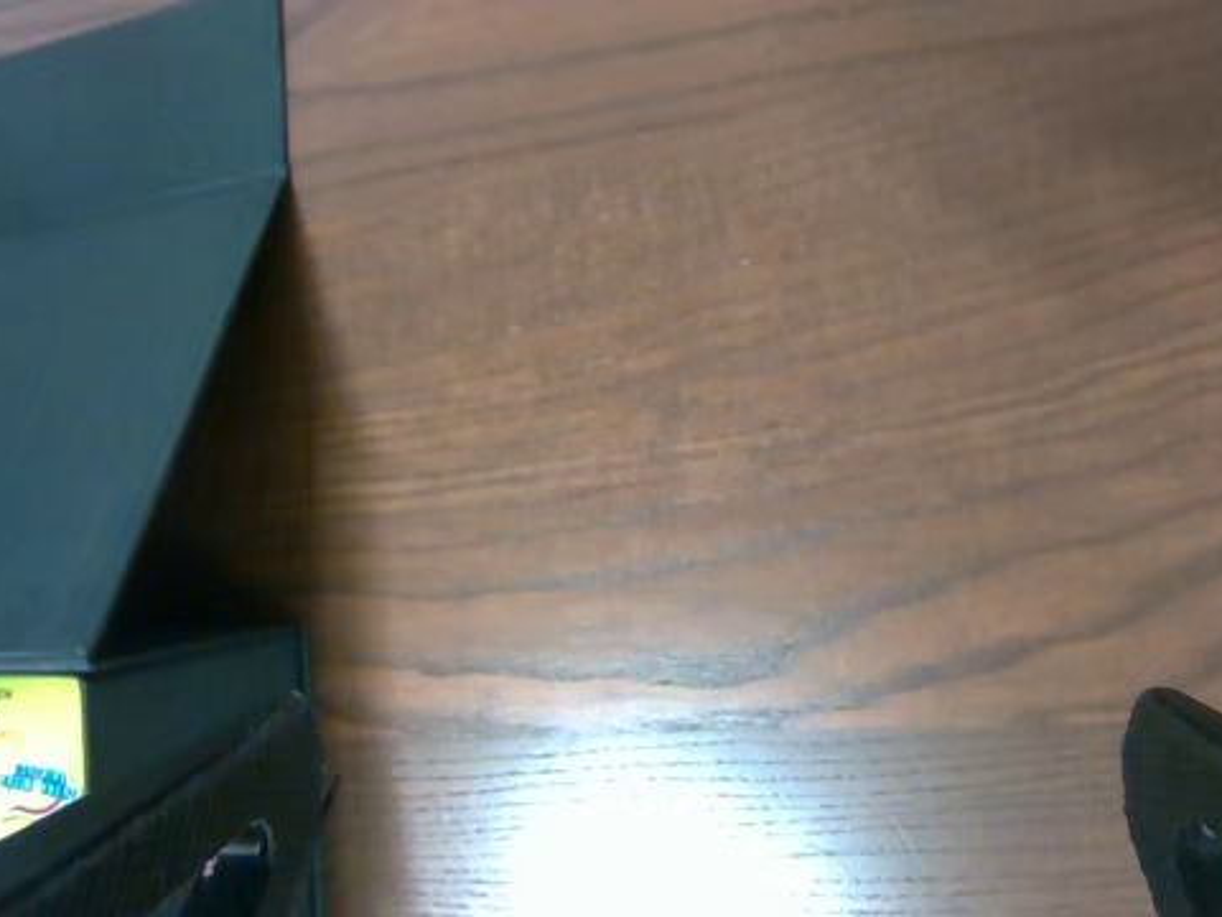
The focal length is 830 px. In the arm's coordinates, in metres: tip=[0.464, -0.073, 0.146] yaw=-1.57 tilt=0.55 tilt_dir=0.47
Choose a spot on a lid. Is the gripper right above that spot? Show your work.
Lid: pixel (98, 149)
Going straight down, the gripper lands at: (852, 605)
Error right in the image: about -0.305 m
Error up in the image: about 0.172 m
Image right, in the arm's axes = (cos(yaw), sin(yaw)) = (cos(-1.57), sin(-1.57)) = (0.001, -1.000)
Image up, in the arm's axes = (-sin(yaw), cos(yaw)) = (1.000, 0.001)
Move = error right * image right + error up * image up = -0.305 * (0.001, -1.000) + 0.172 * (1.000, 0.001) = (0.172, 0.305) m
New position = tip + move = (0.464, -0.073) + (0.172, 0.305) = (0.636, 0.232) m
Distance to move = sqrt(0.172^2 + 0.305^2) = 0.350 m
Lined up (within 0.02 m)? 0.350 >= 0.02, so no
